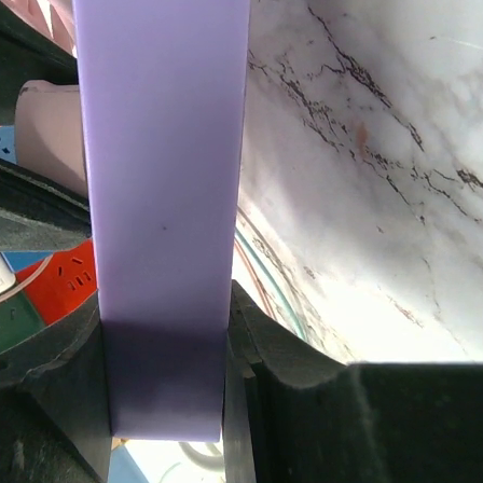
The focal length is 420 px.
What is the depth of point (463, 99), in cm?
9.4
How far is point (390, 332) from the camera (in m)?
0.15
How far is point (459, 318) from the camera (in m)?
0.12
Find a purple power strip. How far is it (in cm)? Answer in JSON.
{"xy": [163, 36], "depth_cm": 7.1}
